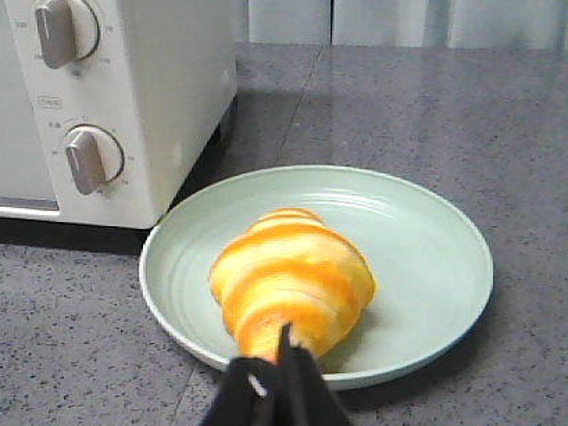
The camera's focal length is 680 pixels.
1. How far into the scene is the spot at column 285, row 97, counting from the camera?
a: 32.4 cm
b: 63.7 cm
b
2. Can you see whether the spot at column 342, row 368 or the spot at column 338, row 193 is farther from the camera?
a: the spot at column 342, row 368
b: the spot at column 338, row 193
b
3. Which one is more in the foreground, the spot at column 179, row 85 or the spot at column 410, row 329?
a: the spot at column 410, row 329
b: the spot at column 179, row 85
a
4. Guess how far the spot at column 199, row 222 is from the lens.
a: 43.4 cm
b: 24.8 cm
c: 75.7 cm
a
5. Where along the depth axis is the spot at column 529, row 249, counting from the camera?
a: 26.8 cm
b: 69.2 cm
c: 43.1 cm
c
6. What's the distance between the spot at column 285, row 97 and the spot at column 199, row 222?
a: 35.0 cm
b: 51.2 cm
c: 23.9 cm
c
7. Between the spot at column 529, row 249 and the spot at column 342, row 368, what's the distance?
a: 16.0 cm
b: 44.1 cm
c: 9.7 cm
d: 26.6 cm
a
